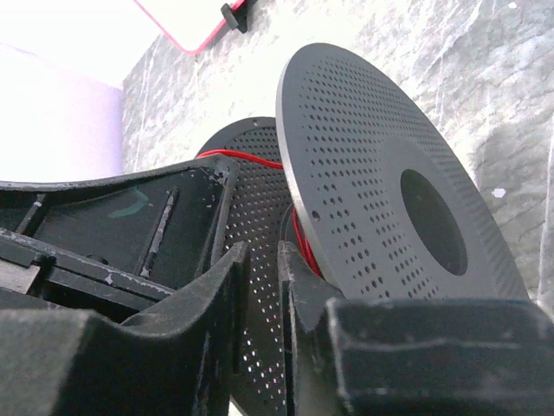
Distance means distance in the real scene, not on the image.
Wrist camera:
**Question:** Give me the direct distance from point (403, 129) to point (345, 42). Roughly is fine.
**Answer:** Just about 0.20 m.

**Question:** Quick one: depth of point (397, 55)? Roughly is fine.
**Answer:** It's about 0.32 m away.

**Question:** Work out how far point (157, 291) is from the camera's viewpoint. Roughly is fine.
**Answer:** Maybe 0.12 m.

**Question:** For point (125, 250) and point (403, 129), which is farther from the camera?
**Answer:** I think point (403, 129).

**Question:** Estimate depth: point (59, 120). Roughly is fine.
**Answer:** Depth: 0.72 m.

**Question:** Could you estimate how far point (345, 42) is from the camera? Roughly is fine.
**Answer:** Maybe 0.36 m.

**Question:** Give an estimate of the distance between point (59, 120) and point (513, 274). Roughly is fine.
**Answer:** Roughly 0.78 m in a straight line.

**Question:** Estimate the camera's range to point (513, 274). Roughly is fine.
**Answer:** 0.21 m, roughly.

